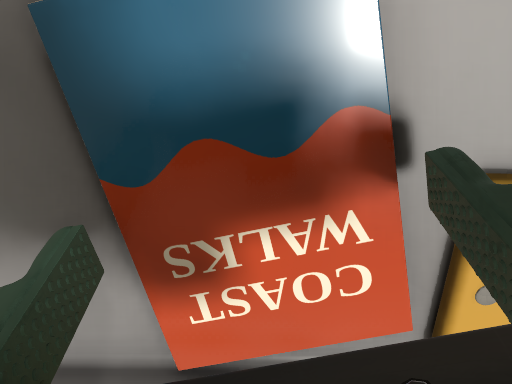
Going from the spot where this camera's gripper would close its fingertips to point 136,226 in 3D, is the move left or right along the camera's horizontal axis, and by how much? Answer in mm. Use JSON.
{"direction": "left", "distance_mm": 43}

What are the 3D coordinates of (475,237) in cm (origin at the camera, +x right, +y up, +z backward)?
(5.3, -1.1, -11.2)

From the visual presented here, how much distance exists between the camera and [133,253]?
174 millimetres

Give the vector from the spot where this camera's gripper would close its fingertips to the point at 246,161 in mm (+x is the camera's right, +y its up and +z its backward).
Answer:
(-3, 18, -5)

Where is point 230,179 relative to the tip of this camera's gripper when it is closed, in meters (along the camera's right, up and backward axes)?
(-0.008, 0.012, -0.008)

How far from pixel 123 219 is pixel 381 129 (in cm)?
9.4

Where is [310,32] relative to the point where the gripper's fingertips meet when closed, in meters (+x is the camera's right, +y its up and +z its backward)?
(0.017, 0.055, 0.013)

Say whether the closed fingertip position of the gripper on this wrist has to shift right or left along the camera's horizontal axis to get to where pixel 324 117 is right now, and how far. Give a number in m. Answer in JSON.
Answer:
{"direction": "right", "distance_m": 0.023}

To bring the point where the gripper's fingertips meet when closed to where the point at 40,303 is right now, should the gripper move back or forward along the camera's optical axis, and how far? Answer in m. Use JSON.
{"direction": "back", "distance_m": 0.032}

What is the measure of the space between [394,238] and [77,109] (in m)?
0.118

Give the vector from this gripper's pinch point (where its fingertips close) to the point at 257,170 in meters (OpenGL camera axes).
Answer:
(0.001, 0.015, -0.006)

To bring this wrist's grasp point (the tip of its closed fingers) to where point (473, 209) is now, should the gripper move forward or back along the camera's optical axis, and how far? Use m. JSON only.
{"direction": "back", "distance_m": 0.042}

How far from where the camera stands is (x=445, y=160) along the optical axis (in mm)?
134

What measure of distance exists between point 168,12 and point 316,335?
5.27 inches

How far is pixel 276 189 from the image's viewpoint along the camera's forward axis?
162mm

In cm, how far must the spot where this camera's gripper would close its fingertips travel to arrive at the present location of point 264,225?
1.7

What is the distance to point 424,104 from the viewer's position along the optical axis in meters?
0.162

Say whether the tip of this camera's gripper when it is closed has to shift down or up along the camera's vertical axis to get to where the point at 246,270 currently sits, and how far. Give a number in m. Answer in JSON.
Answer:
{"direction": "down", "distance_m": 0.022}

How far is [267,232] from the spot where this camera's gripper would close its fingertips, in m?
0.019

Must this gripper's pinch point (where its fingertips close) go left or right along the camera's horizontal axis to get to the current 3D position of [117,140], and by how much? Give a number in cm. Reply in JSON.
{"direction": "left", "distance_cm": 4.5}
